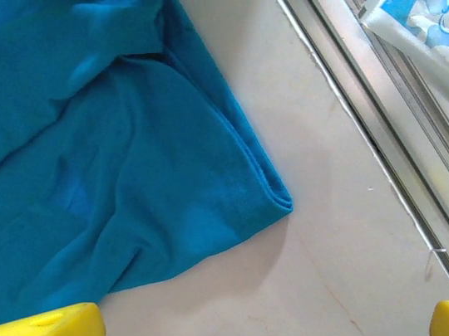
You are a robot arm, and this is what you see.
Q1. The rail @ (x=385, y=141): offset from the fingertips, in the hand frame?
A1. I'd say 54 millimeters right, 32 millimeters up and 73 millimeters forward.

